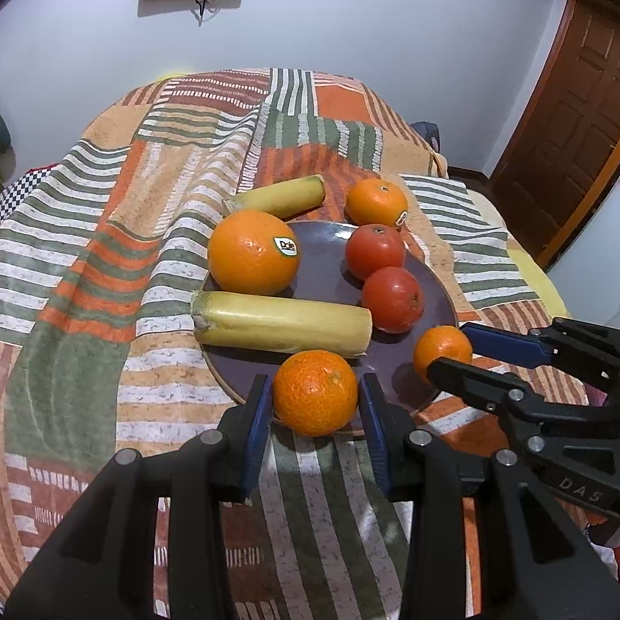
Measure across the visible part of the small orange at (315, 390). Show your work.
Physical size: about 3.5 cm
Edge pixels: (315, 350), (315, 436)
Size in pixels = 436 - 350 = 86 px
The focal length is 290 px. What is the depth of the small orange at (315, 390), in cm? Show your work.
Distance from the camera = focal length * physical size / size in pixels = 290 * 3.5 / 86 = 11.8 cm
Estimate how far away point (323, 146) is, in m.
0.36
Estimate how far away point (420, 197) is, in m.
0.34
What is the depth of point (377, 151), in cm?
42.9
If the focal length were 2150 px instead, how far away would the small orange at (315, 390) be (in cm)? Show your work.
Distance from the camera = focal length * physical size / size in pixels = 2150 * 3.5 / 86 = 87.5 cm
